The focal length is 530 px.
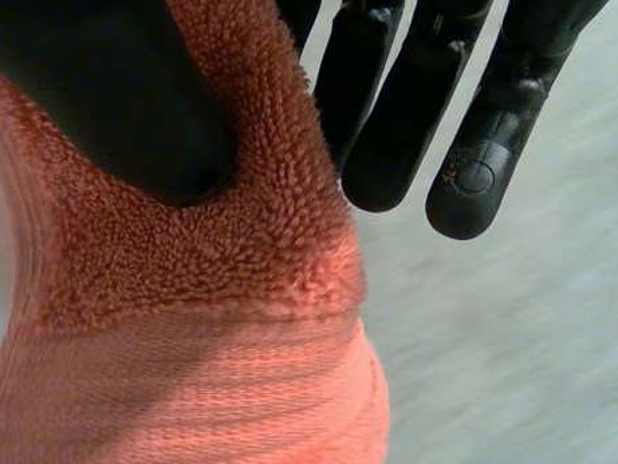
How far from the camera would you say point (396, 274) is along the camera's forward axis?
54.6cm

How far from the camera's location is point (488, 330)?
546 mm

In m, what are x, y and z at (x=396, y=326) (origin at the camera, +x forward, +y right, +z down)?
(0.538, 0.088, 0.095)

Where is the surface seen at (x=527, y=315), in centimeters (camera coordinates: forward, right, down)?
(55.2, 22.7, 8.7)

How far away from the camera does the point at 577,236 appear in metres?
0.57

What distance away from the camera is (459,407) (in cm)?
53.2

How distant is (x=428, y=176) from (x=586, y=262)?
0.19 meters

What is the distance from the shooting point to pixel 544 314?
21.82 inches

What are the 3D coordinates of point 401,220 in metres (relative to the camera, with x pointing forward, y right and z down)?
(0.556, 0.097, -0.012)

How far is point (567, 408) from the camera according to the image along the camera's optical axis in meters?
0.54

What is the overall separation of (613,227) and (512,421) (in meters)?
0.24

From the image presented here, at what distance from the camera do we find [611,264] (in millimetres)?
570

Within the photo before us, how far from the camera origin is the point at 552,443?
1.758 feet

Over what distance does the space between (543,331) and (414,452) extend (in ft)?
0.60

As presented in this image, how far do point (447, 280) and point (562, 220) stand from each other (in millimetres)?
147

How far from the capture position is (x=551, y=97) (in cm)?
59.2
